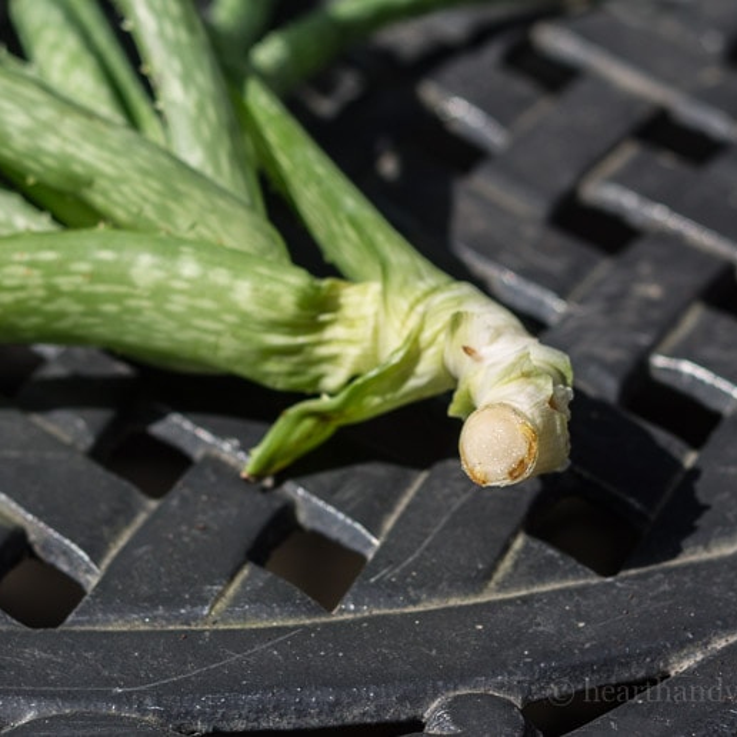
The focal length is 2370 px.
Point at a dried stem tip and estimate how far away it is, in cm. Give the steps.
Location: (499, 446)
Endpoints: (490, 404), (506, 484)
Apparent size = √((506 − 490)² + (484 − 404)²) = 82 px
Actual size ≈ 1.2 cm
Depth = focal length × actual size ÷ apparent size = 2370 × 1.2 ÷ 82 = 34.7 cm
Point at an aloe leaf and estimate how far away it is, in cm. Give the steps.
Location: (329, 197)
Endpoints: (240, 80), (409, 286)
Apparent size = √((409 − 240)² + (286 − 80)²) = 266 px
Actual size ≈ 4.3 cm
Depth = focal length × actual size ÷ apparent size = 2370 × 4.3 ÷ 266 = 38.3 cm
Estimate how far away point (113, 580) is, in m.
0.36
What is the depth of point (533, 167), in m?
0.44
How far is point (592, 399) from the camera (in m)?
0.39
